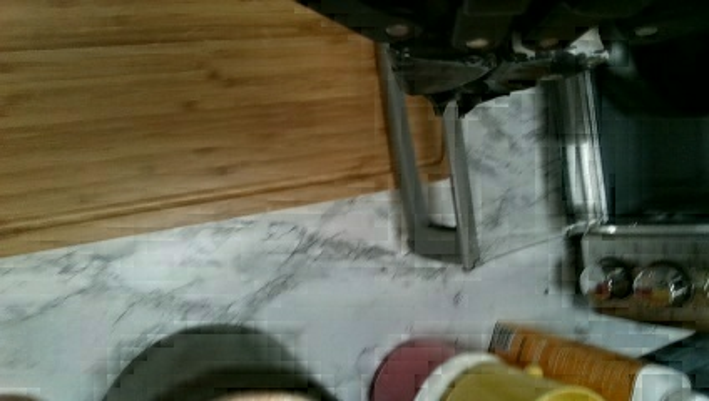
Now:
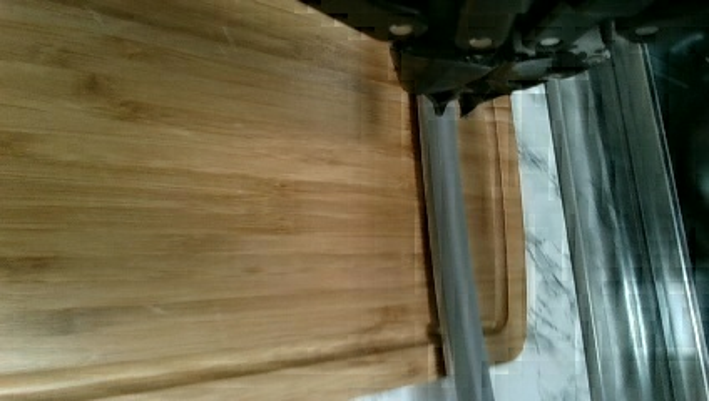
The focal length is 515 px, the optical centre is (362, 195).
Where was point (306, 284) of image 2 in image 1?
[320, 148]
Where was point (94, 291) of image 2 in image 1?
[230, 158]
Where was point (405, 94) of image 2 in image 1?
[370, 38]
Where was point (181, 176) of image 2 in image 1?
[255, 107]
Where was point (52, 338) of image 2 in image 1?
[219, 176]
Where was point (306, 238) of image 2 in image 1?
[317, 127]
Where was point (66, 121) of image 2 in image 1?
[207, 92]
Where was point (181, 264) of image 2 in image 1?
[261, 144]
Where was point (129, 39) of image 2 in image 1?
[224, 49]
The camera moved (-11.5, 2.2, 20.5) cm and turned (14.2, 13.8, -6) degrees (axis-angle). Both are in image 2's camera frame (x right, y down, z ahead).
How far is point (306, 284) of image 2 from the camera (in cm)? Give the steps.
In image 1: (320, 148)
Lens distortion: small
Corrected for the turn = (320, 148) rotated by (-14.2, -13.8, 6) degrees = (187, 266)
Disparity in x = 187 − 306 = -119 px
Pixels from centre = 187 − 362 = -175 px
Depth = (focal length × move right − pixels from centre × move ahead) ÷ disparity = (515 × (-11.5) − (-175) × 20.5) ÷ (-119) = (-5922.5 − (-3587.5)) ÷ (-119) = -2335 ÷ (-119) = 19.6 cm
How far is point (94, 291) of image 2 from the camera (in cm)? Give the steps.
In image 1: (230, 158)
Lens distortion: small
Corrected for the turn = (230, 158) rotated by (-14.2, -13.8, 6) degrees = (82, 267)
Disparity in y = 267 − 291 = -24 px
Pixels from centre = 267 − 195 = 72 px
Depth = (focal length × move down − pixels from centre × move ahead) ÷ disparity = (515 × 2.2 − 72 × 20.5) ÷ (-24) = (1133 − 1476) ÷ (-24) = -343 ÷ (-24) = 14.3 cm
